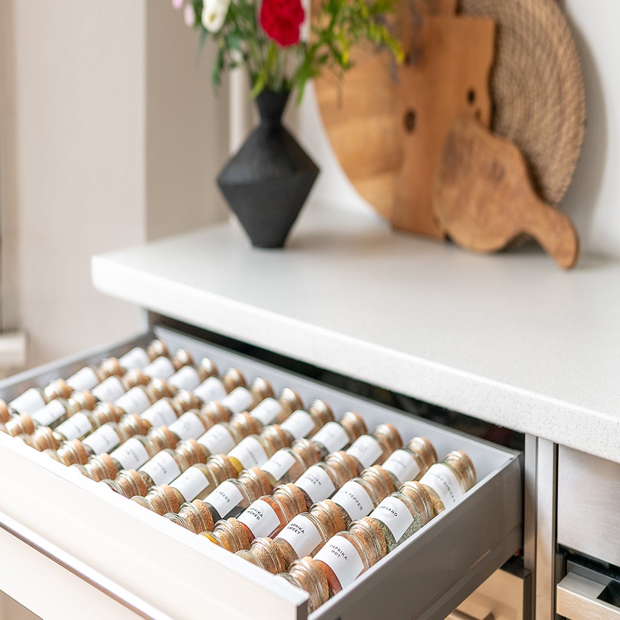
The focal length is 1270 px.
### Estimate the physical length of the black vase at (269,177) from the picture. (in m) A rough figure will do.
0.2 m

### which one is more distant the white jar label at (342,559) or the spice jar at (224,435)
The spice jar

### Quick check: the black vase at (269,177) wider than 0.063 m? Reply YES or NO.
YES

